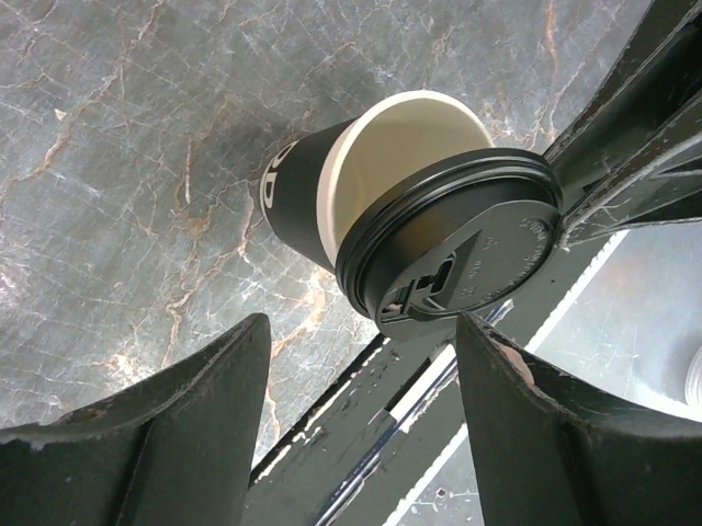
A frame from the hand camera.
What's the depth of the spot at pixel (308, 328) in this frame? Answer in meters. 0.297 m
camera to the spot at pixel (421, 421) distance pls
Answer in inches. 14.1 in
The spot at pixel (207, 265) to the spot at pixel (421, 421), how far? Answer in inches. 7.9 in
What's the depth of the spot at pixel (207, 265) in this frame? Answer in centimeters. 26.0 cm
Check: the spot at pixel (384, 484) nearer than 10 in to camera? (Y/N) N
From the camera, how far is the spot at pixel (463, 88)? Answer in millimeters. 322 mm
